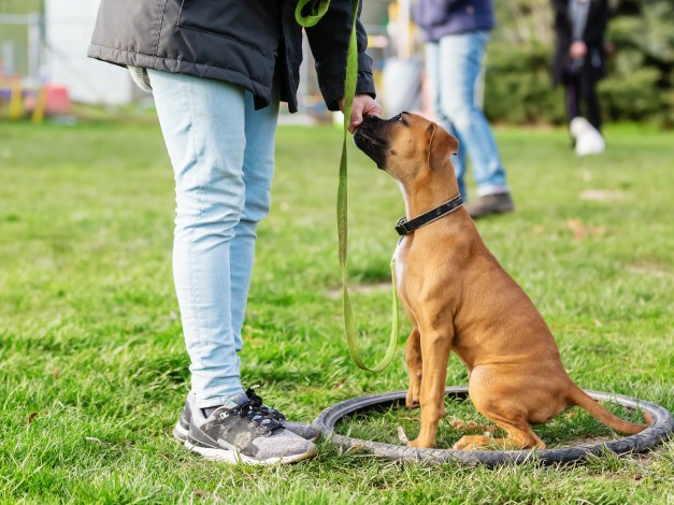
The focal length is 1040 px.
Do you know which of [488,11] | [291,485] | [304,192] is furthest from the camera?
[304,192]

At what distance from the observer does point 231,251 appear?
3.57 m

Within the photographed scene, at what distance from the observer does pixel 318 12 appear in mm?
3455

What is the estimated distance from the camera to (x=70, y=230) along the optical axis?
25.3 ft

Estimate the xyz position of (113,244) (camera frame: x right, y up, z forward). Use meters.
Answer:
(-1.53, 0.06, 7.17)

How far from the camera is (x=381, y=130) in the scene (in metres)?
3.74

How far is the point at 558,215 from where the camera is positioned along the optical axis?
8452mm

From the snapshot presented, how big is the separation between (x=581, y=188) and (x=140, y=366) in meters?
7.25

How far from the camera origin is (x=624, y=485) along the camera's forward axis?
9.71 feet

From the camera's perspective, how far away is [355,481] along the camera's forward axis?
3067 mm

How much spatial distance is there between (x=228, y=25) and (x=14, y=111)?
2134 centimetres

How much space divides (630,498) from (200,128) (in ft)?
5.45

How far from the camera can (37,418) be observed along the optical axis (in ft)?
11.8

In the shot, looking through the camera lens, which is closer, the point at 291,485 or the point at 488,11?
the point at 291,485

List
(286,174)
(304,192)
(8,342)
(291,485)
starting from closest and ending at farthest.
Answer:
(291,485), (8,342), (304,192), (286,174)

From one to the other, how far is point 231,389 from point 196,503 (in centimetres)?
65

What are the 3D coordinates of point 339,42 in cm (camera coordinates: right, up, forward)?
(1, 75, 371)

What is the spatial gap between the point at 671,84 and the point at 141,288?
2272 cm

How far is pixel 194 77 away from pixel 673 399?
210cm

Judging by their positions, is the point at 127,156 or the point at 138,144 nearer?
the point at 127,156

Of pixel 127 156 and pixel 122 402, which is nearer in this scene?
pixel 122 402

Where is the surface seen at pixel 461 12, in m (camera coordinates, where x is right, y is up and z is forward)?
(0.95, 1.83, 7.93)

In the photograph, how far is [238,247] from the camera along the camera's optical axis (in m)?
3.57
